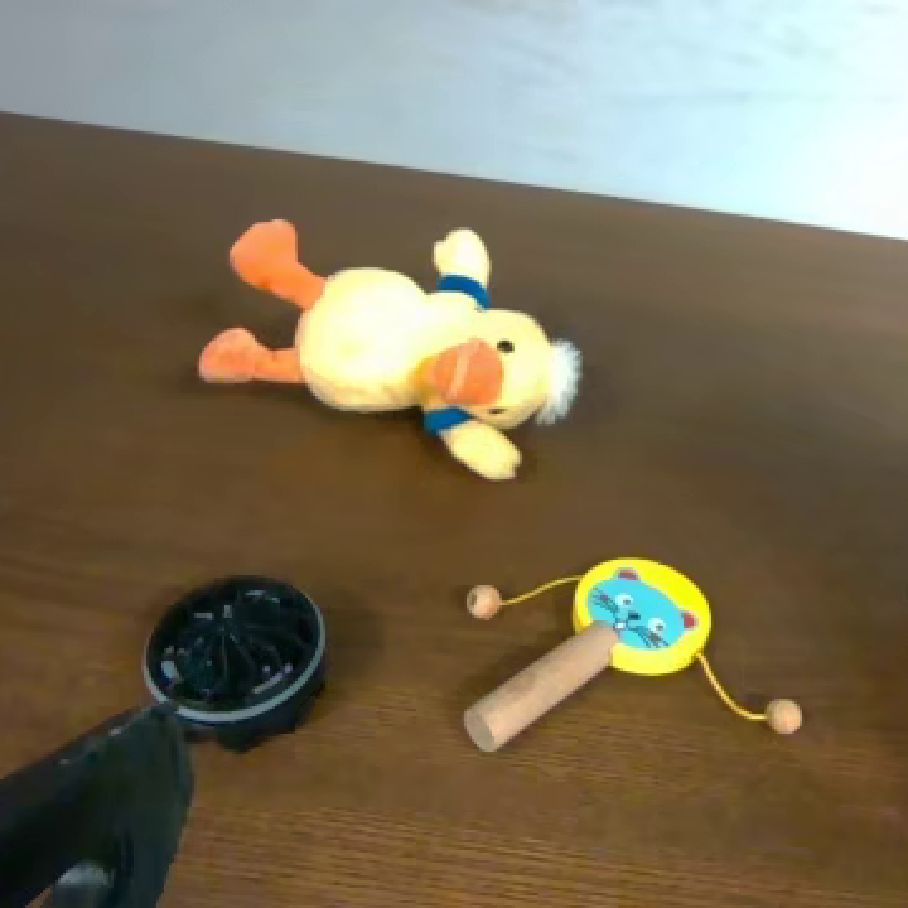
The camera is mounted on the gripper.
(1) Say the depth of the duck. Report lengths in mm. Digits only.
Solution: 336
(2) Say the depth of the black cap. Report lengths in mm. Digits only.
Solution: 242
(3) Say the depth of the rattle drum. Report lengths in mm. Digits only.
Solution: 278
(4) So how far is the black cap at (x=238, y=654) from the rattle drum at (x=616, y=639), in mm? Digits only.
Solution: 119
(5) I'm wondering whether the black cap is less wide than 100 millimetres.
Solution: Yes.
